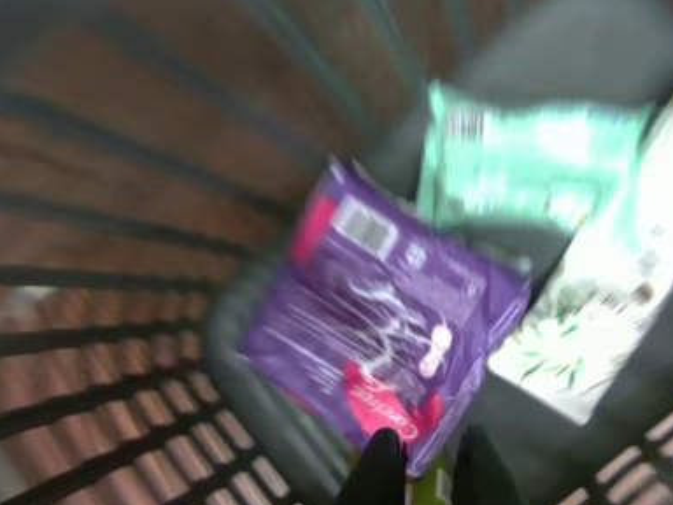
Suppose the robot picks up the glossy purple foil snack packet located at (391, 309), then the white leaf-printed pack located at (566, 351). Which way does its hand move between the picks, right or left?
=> right
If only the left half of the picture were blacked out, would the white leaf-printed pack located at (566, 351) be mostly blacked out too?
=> no
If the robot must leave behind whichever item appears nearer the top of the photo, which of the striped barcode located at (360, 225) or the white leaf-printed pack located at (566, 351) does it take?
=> the white leaf-printed pack
